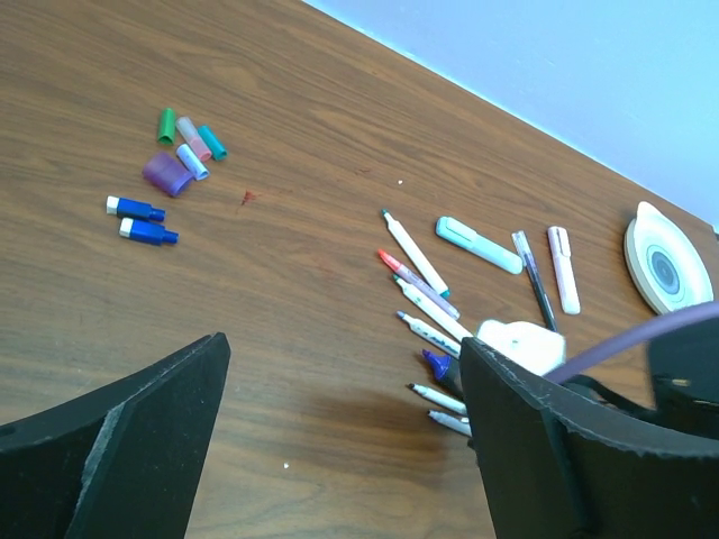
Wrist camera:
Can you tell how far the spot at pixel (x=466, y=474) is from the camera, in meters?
0.392
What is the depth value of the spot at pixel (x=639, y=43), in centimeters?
53.8
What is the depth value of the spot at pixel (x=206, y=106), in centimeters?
40.5
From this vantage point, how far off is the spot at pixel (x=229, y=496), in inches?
11.8
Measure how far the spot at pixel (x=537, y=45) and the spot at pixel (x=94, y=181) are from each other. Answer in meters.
0.529
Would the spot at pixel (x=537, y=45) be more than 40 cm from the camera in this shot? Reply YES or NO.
YES
